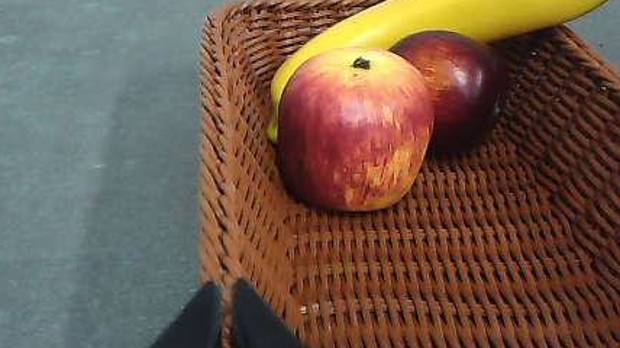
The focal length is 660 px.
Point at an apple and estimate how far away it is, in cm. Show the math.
Position in the image: (355, 118)
Endpoints: (354, 48), (354, 210)
Size in the image = 210 - 48 = 162 px
Physical size: about 7.3 cm
Distance = focal length * physical size / size in the image = 660 * 7.3 / 162 = 29.7 cm
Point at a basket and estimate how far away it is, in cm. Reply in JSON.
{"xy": [500, 306], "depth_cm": 26.5}
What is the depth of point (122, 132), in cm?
40.2
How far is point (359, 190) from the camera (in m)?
0.29
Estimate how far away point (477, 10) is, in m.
0.35
